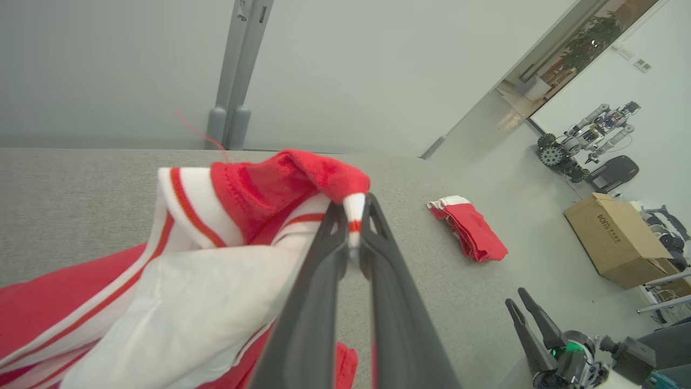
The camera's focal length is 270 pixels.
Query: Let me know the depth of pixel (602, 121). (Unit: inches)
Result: About 110.8 in
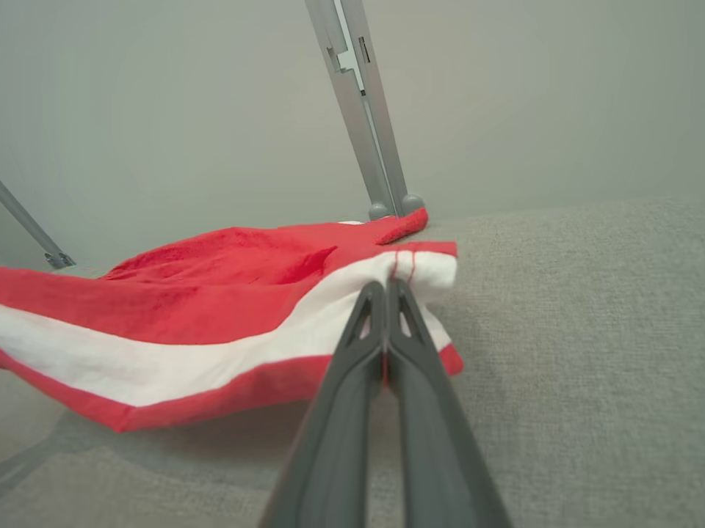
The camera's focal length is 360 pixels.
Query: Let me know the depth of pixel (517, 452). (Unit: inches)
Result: About 5.9 in
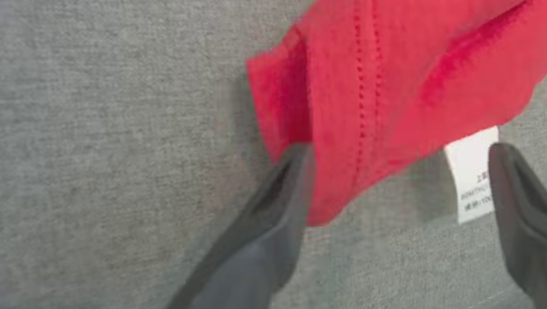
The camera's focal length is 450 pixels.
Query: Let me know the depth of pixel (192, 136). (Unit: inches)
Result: About 5.4 in
